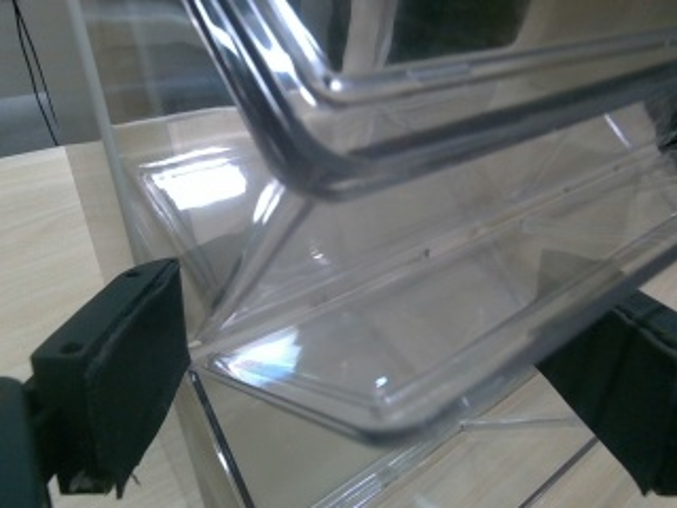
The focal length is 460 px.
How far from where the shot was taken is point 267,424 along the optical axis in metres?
0.231

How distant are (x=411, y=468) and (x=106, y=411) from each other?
19.3 cm

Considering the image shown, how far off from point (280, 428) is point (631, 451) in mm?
182

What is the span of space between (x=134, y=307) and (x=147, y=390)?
1.5 cm

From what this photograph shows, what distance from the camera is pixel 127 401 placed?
73 millimetres

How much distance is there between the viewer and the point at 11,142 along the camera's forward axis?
1.261m

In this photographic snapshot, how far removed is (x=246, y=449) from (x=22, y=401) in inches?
7.04

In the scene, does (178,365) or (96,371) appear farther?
(178,365)

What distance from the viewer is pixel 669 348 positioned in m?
0.069

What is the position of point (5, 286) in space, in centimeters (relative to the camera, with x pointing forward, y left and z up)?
(27.0, 20.6, -2.0)

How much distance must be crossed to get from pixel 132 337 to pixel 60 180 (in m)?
0.344

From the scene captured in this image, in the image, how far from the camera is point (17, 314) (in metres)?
0.257

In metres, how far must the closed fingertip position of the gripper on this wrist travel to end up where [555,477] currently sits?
0.192

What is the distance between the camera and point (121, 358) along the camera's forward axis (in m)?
0.070

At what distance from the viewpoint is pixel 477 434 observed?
24.5cm

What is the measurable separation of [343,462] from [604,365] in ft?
0.562

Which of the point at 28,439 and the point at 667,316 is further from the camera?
the point at 667,316

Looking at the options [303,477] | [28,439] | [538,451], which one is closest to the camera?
[28,439]

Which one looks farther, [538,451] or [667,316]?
[538,451]

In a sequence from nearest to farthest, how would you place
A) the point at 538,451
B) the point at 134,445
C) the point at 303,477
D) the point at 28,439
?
1. the point at 28,439
2. the point at 134,445
3. the point at 303,477
4. the point at 538,451

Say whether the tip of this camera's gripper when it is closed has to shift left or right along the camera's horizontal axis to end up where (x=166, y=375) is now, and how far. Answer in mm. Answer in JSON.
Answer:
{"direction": "left", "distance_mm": 37}

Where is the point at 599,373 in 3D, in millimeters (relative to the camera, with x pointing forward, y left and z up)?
(81, -45, -20)

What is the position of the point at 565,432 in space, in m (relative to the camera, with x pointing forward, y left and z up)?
(0.255, -0.123, -0.097)

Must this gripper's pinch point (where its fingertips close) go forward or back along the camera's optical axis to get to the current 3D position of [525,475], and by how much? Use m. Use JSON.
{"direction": "forward", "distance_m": 0.120}

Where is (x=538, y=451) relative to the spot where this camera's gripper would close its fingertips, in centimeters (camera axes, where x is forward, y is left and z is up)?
(13.0, -10.0, -9.6)

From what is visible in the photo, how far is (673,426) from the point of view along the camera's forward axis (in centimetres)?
6.8

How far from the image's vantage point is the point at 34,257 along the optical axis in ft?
0.954
